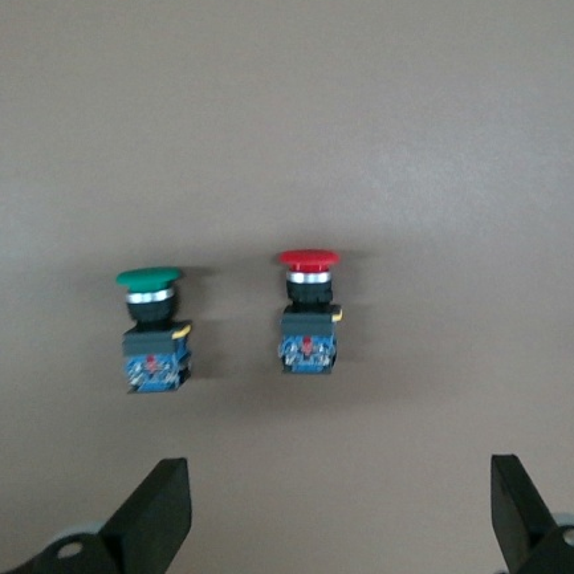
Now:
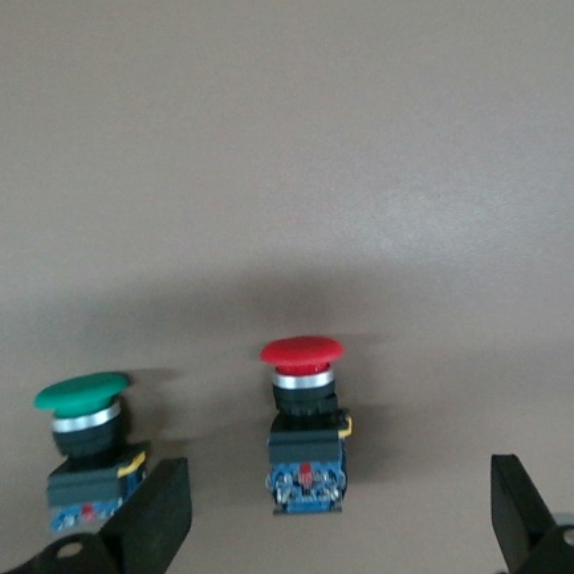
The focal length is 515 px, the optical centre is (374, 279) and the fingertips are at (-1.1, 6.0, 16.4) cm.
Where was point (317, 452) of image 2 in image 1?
[316, 329]
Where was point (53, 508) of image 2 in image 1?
[127, 356]
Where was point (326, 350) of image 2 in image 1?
[327, 257]
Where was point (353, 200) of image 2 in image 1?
[353, 150]
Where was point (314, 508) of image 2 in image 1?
[312, 370]
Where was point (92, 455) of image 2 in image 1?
[154, 321]
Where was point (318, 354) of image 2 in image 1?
[321, 259]
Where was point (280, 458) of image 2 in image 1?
[289, 332]
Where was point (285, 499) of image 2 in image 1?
[291, 362]
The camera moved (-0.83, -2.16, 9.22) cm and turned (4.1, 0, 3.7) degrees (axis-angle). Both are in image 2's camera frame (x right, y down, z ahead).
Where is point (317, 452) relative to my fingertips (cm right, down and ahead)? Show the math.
Same point in image 1: (316, 329)
Lens distortion: small
Without the rotation = (316, 329) rotated by (-4.1, 0, -3.7) degrees = (320, 370)
Parallax in y = 370 - 452 = -82 px
Pixels from centre = 370 - 279 = 91 px
Depth = (focal length * move down - pixels from centre * move ahead) / parallax = (515 * (-2.16) - 91 * 9.22) / (-82) = (-1112.4 - 839.02) / (-82) = -1951.42 / (-82) = 23.8 cm
Right of the camera = (x - centre x) * depth / focal length = (317 - 374) * 23.8 / 515 = -2.6 cm
Down from the camera = (y - centre y) * depth / focal length = (452 - 279) * 23.8 / 515 = 8.0 cm
From the fingertips = (right, down, depth) - fingertips = (-2.6, 8.0, 23.8) - (-1.1, 6.0, 16.4) = (-1.5, 2.0, 7.4) cm
Between the fingers? no
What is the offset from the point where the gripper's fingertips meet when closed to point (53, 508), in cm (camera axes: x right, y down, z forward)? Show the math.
Same point in image 1: (127, 356)
Lens distortion: small
Without the rotation = (127, 356) rotated by (-4.1, 0, -3.7) degrees = (130, 410)
Parallax in y = 410 - 508 = -98 px
Pixels from centre = 410 - 279 = 131 px
Depth = (focal length * move down - pixels from centre * move ahead) / parallax = (515 * (-2.16) - 131 * 9.22) / (-98) = (-1112.4 - 1207.82) / (-98) = -2320.22 / (-98) = 23.7 cm
Right of the camera ≈ -15.0 cm
Down from the camera ≈ 10.7 cm
From the fingertips = (right, down, depth) - fingertips = (-15.0, 10.7, 23.7) - (-1.1, 6.0, 16.4) = (-13.9, 4.7, 7.3) cm
Between the fingers? no
